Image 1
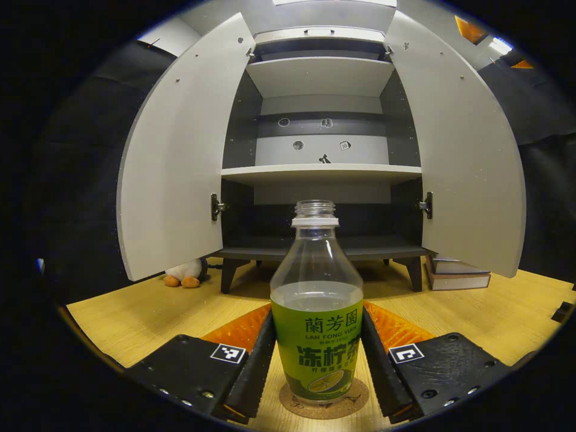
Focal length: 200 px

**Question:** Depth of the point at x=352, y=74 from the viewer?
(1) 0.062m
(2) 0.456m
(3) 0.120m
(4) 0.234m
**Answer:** 2

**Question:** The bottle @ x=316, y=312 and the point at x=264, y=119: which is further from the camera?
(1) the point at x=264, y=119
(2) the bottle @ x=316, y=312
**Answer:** 1

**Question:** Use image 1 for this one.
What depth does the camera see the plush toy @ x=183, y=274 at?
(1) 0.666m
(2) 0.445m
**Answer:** 2

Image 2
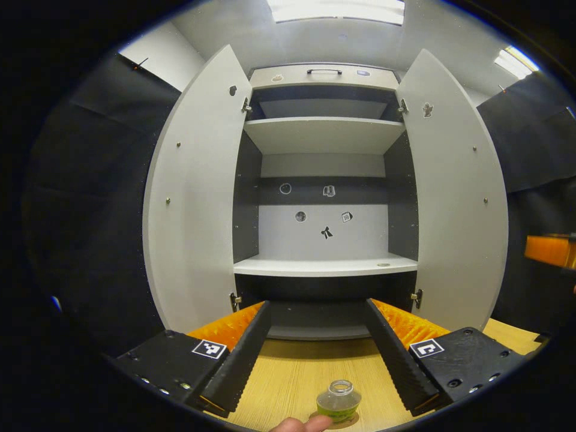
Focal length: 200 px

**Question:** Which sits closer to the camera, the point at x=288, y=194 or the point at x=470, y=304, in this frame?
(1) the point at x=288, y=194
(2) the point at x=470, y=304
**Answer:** 2

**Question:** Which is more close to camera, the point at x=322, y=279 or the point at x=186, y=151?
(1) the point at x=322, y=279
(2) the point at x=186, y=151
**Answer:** 2

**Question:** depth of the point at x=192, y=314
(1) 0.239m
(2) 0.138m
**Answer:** 1

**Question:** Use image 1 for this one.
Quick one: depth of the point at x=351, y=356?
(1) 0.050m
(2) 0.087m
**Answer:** 2

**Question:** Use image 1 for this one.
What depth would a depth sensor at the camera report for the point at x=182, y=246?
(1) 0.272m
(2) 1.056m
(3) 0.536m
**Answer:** 1

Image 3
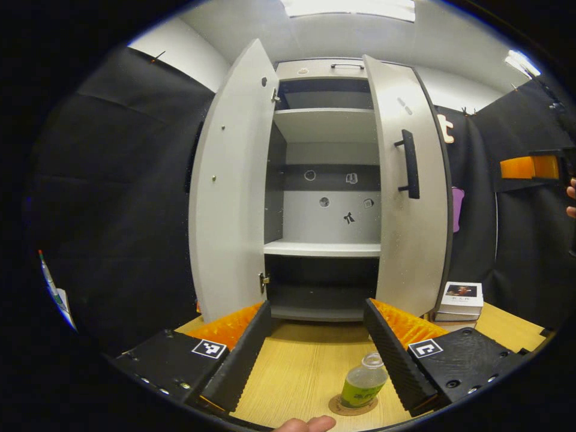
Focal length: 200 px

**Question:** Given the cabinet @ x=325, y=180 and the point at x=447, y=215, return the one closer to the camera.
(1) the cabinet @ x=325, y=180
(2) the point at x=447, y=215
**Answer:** 2

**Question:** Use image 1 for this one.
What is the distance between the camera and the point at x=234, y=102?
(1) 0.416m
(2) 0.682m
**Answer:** 1

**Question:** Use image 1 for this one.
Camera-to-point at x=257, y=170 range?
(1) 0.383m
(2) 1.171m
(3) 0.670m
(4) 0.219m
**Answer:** 1

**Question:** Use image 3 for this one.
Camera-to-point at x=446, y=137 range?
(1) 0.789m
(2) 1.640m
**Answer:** 1

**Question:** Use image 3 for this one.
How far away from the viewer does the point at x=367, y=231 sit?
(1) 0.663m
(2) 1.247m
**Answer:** 1

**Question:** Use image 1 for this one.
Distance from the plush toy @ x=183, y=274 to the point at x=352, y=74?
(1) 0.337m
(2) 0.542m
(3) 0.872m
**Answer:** 3

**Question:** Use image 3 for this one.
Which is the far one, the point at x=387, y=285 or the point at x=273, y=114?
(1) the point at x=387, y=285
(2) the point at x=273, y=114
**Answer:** 2

